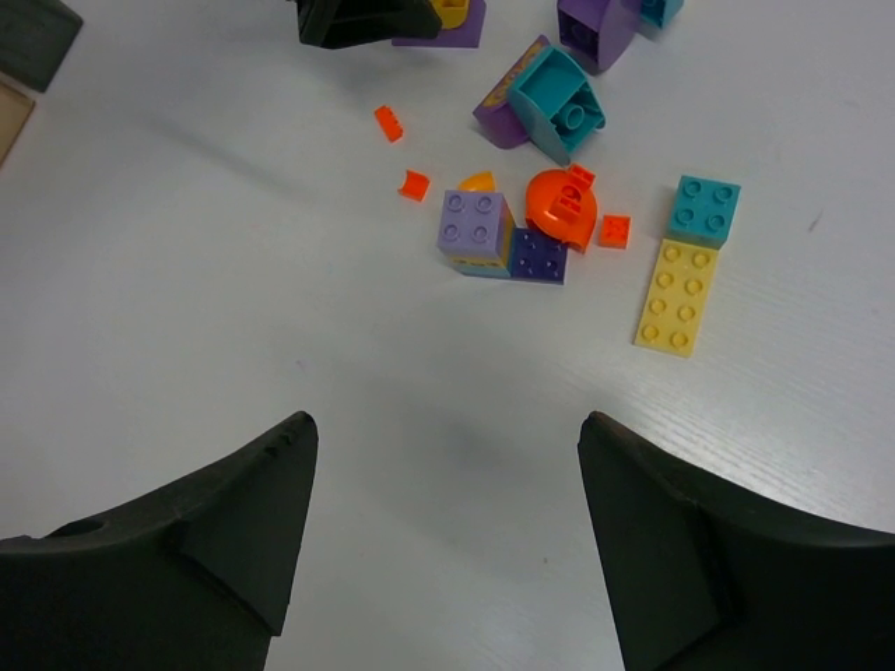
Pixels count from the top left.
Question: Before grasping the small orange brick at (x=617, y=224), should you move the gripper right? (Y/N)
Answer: Y

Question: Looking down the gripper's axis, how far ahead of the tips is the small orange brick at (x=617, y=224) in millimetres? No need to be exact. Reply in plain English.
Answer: Approximately 183 mm.

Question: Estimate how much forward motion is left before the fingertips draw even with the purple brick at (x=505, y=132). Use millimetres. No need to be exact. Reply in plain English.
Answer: Estimated 243 mm.

